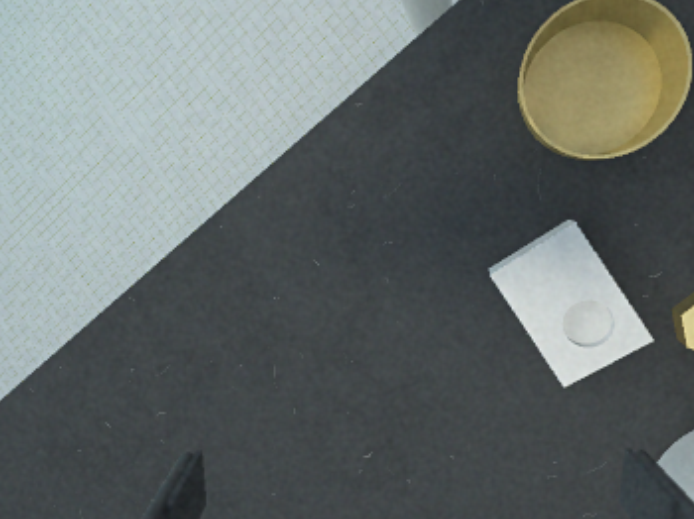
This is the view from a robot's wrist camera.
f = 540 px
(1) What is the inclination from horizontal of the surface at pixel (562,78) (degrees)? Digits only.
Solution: 0
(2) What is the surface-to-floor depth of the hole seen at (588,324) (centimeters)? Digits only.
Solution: 0.8
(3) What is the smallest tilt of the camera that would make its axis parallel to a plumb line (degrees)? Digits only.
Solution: 16
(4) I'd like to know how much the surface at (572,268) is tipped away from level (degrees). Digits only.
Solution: 0
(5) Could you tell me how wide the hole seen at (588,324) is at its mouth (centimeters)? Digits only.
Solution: 2.7
